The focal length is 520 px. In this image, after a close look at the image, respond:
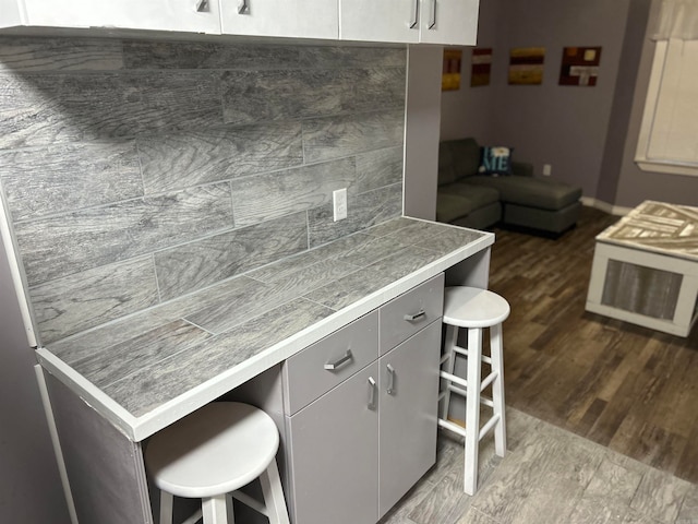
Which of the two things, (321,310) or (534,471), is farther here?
(534,471)

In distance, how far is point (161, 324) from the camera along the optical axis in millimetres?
1411

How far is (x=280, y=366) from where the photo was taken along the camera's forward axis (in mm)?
1327

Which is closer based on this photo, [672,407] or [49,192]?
[49,192]

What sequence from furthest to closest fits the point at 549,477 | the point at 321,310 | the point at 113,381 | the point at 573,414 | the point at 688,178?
1. the point at 688,178
2. the point at 573,414
3. the point at 549,477
4. the point at 321,310
5. the point at 113,381

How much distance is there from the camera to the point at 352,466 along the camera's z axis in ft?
5.41

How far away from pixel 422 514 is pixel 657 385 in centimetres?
161

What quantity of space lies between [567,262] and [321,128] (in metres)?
3.40

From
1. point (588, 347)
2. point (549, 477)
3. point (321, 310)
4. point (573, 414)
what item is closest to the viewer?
point (321, 310)

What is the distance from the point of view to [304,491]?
1.49 meters

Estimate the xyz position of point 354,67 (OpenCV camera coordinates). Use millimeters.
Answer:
(23, -739, 1982)

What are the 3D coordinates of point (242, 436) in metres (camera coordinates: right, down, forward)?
(-0.27, 0.45, 1.34)

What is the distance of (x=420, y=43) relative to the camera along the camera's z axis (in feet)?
5.71

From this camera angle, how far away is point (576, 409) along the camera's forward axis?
2.59 metres

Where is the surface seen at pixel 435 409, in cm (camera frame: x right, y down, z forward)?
(34, 58, 204)

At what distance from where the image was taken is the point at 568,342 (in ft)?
10.6

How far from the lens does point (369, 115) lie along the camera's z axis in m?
2.10

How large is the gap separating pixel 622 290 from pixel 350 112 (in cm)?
242

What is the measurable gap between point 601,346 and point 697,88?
11.5 feet

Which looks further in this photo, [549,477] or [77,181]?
[549,477]

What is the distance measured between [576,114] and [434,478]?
204 inches

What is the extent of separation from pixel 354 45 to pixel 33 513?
69.5 inches

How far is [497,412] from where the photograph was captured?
220 centimetres
